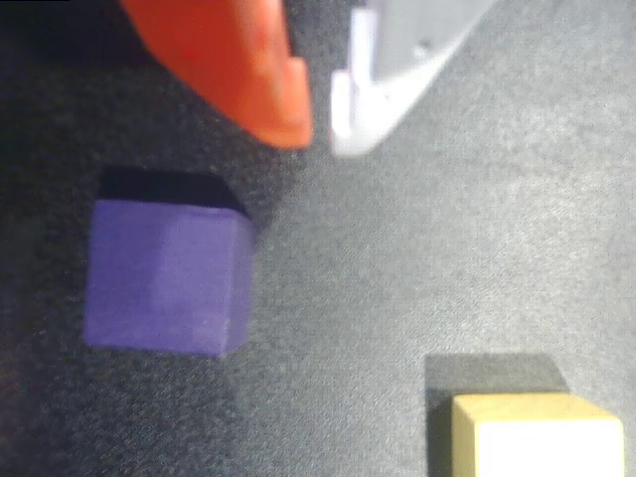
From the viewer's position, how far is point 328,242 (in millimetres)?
101

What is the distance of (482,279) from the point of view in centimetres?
10.1

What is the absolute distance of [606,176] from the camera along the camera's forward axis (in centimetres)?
10.2

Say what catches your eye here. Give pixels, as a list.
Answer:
- purple cube [164, 277]

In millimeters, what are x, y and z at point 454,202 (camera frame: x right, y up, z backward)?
(18, 5, -101)

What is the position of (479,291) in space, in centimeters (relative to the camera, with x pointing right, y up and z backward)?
(2.1, -0.9, -10.1)

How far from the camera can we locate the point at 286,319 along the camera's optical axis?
0.327 feet

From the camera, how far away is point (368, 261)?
3.96 inches

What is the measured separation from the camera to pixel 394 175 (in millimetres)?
101

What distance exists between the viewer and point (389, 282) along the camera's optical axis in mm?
101

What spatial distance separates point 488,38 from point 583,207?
0.03 meters

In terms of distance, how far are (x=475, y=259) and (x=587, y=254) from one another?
0.02m

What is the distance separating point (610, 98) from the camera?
0.336 ft
